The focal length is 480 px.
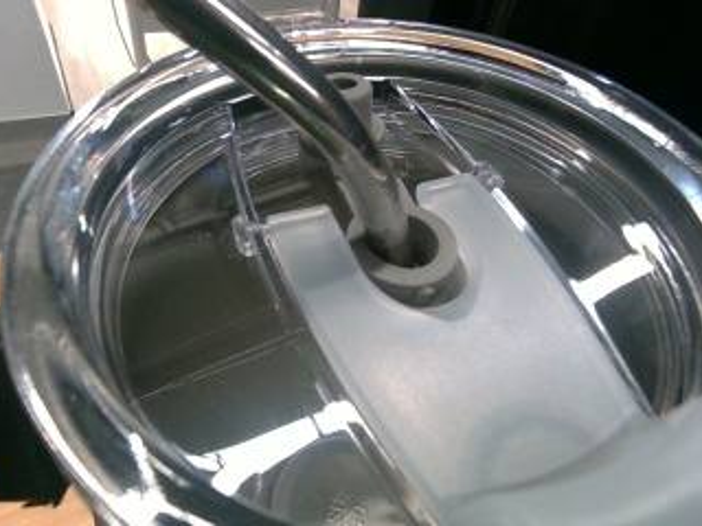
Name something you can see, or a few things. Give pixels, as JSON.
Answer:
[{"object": "clear lid", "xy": [404, 272]}, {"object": "bent metal straw", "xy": [316, 99]}]

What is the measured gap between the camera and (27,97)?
1505 millimetres

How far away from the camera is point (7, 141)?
1528 mm

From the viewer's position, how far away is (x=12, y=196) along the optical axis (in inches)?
53.19

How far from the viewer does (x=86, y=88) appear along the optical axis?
5.907ft

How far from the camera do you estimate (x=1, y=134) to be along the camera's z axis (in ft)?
5.000

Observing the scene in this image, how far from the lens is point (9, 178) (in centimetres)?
140.6
